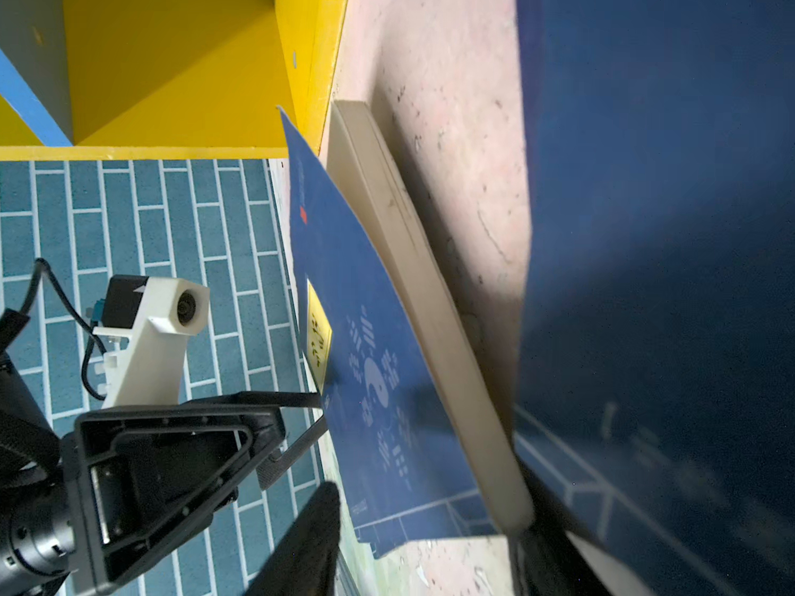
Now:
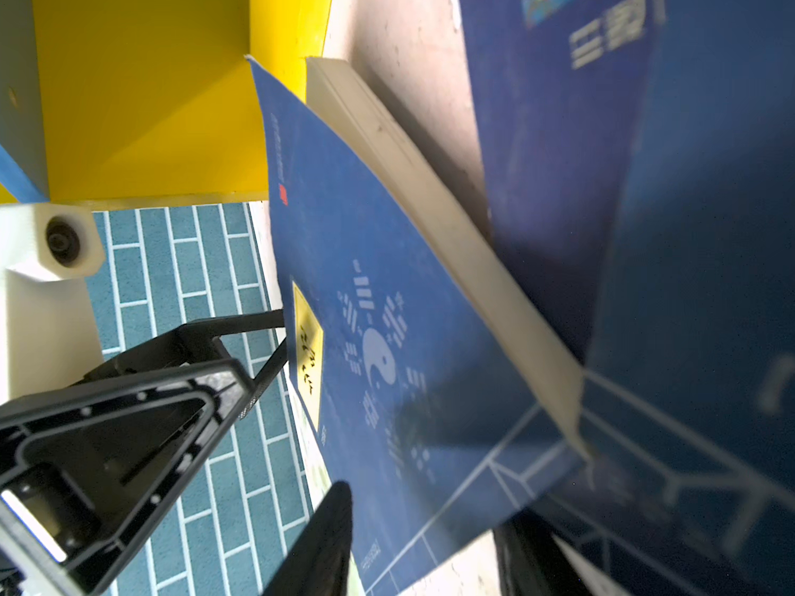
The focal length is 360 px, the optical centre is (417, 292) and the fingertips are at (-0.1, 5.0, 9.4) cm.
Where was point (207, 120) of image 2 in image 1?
[228, 73]
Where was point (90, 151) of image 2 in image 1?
[113, 98]
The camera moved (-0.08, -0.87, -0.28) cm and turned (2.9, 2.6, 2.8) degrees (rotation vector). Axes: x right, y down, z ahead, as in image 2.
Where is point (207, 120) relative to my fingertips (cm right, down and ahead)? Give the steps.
In image 1: (228, 73)
Lens distortion: small, but non-square pixels can throw off triangulation
Estimated depth: about 23.8 cm
Right of the camera: about -14.0 cm
Down from the camera: about -10.8 cm
Offset = (right, down, depth) - fingertips = (-14.0, -10.8, 23.8) - (-0.1, 5.0, 9.4) = (-13.9, -15.8, 14.4) cm
Is that point where the fingertips would close? no
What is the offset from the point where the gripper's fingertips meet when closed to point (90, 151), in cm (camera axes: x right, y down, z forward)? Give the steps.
In image 1: (113, 98)
Lens distortion: small, but non-square pixels can throw off triangulation
Estimated depth: about 20.4 cm
Right of the camera: about -18.6 cm
Down from the camera: about -7.6 cm
Offset = (right, down, depth) - fingertips = (-18.6, -7.6, 20.4) - (-0.1, 5.0, 9.4) = (-18.5, -12.6, 11.0) cm
Is that point where the fingertips would close? no
